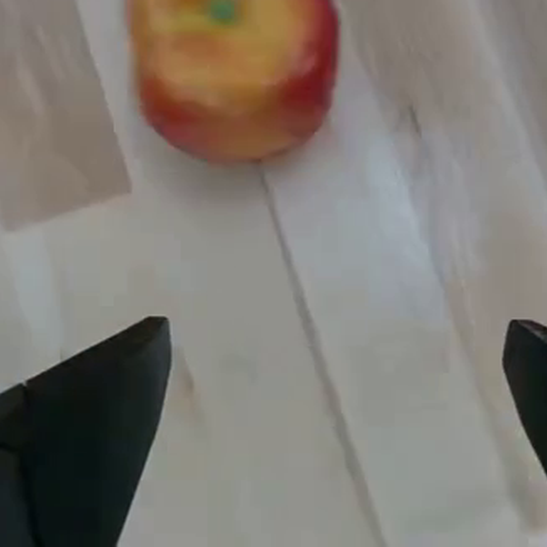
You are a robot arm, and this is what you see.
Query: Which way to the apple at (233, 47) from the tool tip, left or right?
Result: left
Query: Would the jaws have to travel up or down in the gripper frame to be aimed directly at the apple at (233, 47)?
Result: up
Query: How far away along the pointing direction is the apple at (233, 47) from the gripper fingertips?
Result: roughly 39 mm
